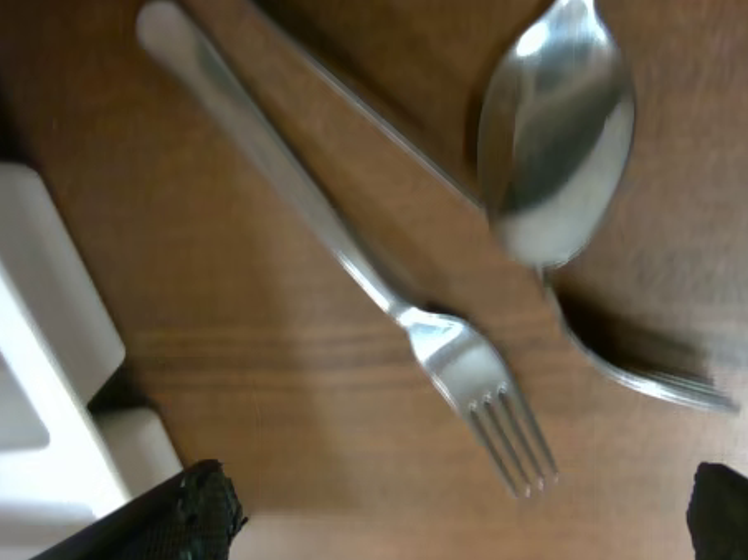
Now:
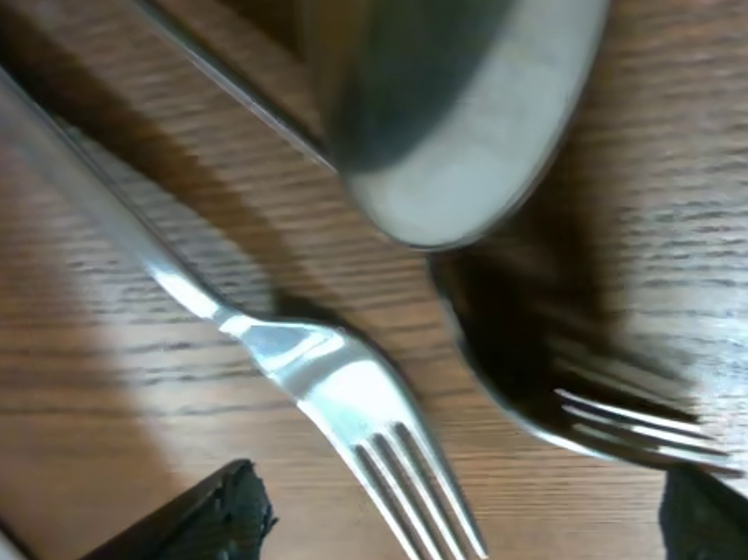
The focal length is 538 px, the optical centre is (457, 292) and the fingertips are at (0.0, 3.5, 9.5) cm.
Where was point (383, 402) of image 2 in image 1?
[492, 379]
